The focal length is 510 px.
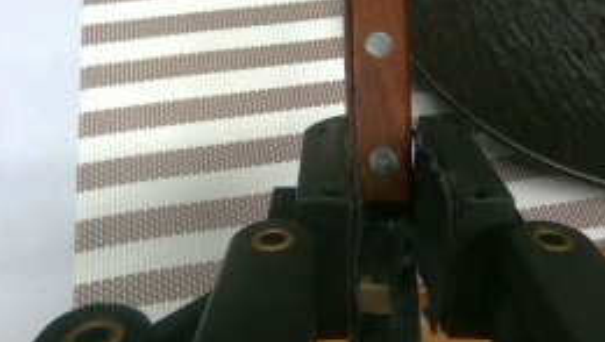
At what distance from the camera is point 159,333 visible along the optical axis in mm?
67

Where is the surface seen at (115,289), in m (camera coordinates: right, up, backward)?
(-0.062, -0.039, -0.174)

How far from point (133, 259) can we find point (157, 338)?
120 millimetres

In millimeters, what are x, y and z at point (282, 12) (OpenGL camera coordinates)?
(-9, 71, -224)

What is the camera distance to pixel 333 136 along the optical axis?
97mm

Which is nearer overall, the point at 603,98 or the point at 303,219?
the point at 303,219

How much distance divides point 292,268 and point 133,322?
0.066 ft

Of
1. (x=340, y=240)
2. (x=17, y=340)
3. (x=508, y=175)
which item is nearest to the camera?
(x=340, y=240)

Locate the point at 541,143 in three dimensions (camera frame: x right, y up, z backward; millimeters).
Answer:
(85, 10, -174)

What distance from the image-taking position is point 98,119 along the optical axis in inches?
7.90

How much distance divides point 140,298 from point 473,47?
156 millimetres

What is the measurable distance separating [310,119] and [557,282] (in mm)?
146

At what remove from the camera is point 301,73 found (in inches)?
8.26

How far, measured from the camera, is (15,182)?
190 millimetres

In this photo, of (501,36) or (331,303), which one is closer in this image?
(331,303)

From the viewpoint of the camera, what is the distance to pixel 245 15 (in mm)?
223

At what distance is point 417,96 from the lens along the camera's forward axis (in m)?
0.20

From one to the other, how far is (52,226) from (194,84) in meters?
0.07

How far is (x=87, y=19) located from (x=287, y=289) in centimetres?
20.0

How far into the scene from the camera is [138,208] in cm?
18.6

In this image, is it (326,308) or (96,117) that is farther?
(96,117)

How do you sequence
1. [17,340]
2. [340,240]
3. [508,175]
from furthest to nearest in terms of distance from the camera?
[508,175] → [17,340] → [340,240]

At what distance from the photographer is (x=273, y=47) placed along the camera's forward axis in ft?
0.71
